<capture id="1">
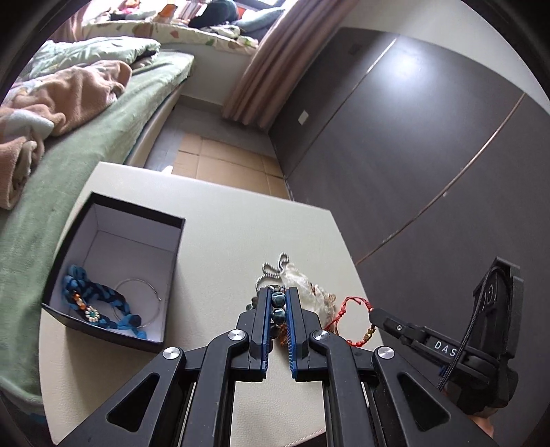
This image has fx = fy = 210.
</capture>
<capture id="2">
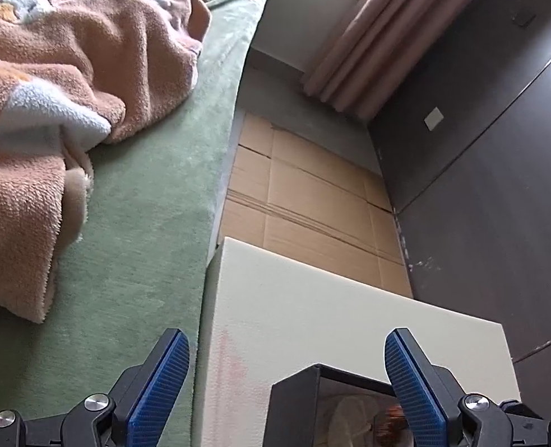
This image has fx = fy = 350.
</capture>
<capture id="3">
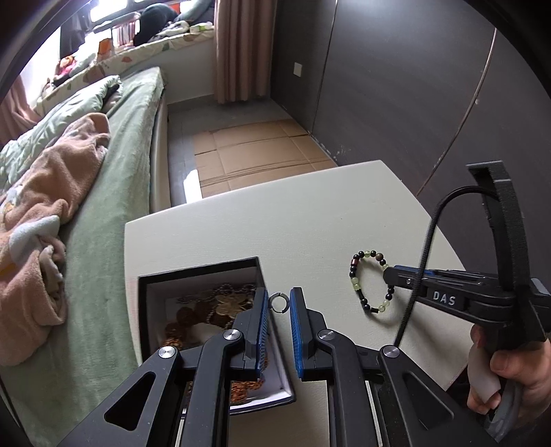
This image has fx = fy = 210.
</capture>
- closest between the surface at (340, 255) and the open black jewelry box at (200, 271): open black jewelry box at (200, 271)
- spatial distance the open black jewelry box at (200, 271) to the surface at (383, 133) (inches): 32.0
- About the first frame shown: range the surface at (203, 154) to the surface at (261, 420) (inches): 47.7
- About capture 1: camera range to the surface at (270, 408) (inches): 6.3
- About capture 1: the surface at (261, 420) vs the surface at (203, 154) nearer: surface at (261, 420)
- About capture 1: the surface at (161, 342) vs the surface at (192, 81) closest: surface at (161, 342)
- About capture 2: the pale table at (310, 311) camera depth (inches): 11.3
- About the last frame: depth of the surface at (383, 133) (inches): 26.1
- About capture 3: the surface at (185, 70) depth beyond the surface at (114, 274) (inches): 33.0
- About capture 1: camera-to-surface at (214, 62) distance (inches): 43.2
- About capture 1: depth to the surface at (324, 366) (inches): 2.5
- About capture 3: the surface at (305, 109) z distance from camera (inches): 43.2
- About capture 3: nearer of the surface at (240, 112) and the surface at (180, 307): surface at (180, 307)
